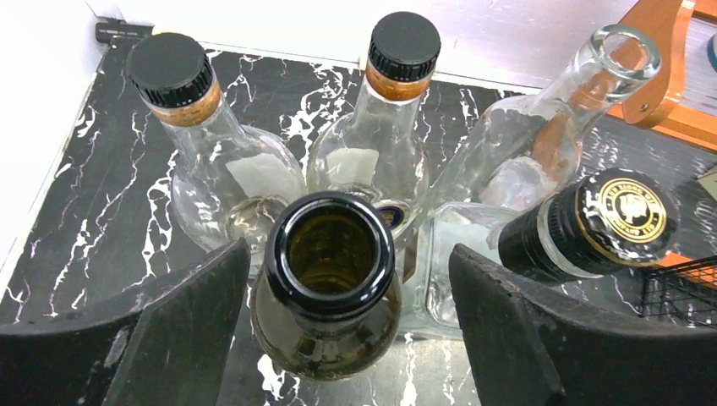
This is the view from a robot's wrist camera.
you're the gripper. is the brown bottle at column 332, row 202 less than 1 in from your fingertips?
Nope
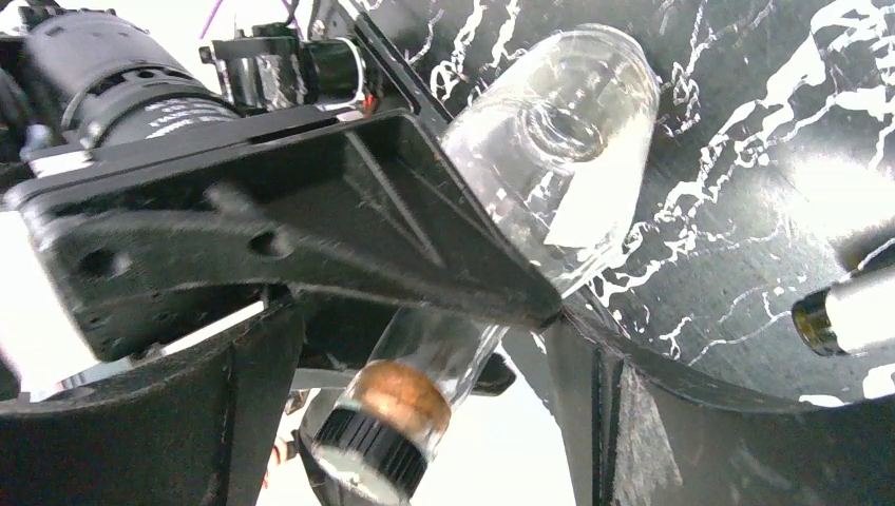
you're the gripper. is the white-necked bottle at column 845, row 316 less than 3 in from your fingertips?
Nope
